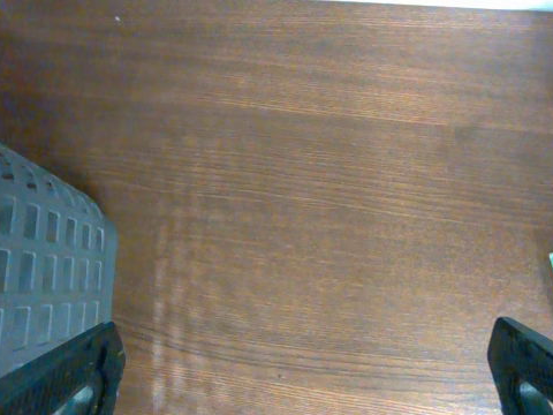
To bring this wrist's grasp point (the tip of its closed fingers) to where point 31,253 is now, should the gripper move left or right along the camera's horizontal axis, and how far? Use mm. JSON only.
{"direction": "left", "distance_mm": 181}

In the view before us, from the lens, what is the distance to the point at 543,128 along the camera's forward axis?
371 mm

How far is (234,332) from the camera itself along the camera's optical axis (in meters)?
0.38

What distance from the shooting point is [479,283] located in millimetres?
350

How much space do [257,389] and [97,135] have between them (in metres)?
0.34

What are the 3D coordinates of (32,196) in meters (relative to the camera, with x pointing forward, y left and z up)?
(0.283, 0.174, 0.008)

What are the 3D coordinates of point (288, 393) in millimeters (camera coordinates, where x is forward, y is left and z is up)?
(359, -12, -179)

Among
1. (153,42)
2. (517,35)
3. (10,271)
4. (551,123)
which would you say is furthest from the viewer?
(153,42)

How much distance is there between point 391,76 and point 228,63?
0.624ft

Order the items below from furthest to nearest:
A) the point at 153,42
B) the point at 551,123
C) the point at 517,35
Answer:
the point at 153,42, the point at 517,35, the point at 551,123

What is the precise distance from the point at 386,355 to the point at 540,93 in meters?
0.32

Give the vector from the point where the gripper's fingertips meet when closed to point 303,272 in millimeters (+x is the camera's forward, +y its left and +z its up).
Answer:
(287, -21, -32)

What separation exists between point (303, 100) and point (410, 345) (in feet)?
0.92

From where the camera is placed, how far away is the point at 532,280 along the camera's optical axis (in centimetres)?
34.2

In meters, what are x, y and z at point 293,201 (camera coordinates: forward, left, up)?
(0.400, -0.019, 0.007)

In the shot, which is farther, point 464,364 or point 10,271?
point 464,364

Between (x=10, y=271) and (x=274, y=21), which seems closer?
(x=10, y=271)

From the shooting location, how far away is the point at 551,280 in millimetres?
339

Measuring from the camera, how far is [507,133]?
377mm

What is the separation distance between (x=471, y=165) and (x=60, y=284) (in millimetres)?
397

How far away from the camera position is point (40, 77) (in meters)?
0.49

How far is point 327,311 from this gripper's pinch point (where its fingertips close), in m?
0.29

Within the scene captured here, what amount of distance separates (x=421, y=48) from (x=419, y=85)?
0.05 m

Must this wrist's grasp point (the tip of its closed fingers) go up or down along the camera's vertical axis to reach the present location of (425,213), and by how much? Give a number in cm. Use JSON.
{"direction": "up", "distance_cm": 2.8}

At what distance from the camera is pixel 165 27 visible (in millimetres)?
475

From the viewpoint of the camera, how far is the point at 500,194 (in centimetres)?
36.5
